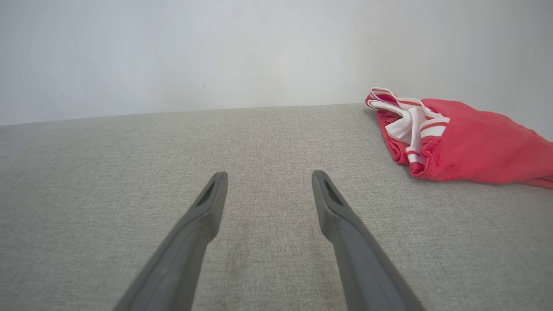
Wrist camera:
I'd like to know which is nearer the camera: the point at (501, 182) or the point at (360, 98).

point at (501, 182)

Which sits further from the lens, the point at (385, 80) or the point at (491, 284)?

point at (385, 80)

Can you tell how far the point at (46, 290) is from the camera? I need it in cm.

12.5

The point at (483, 179) is less than 9 centimetres from camera, true?

No.

Depth of the point at (302, 223) from the viewer? I need it in cm.

15.8

Between the point at (360, 98) and the point at (302, 223), how far is it? I need it in cm.

48.1

What distance is there between the point at (491, 284) and the point at (483, 179)? I need it in cm.

10.3

Using depth, how far is the point at (46, 290) from the point at (501, 182)? I need it in cm.

36.2

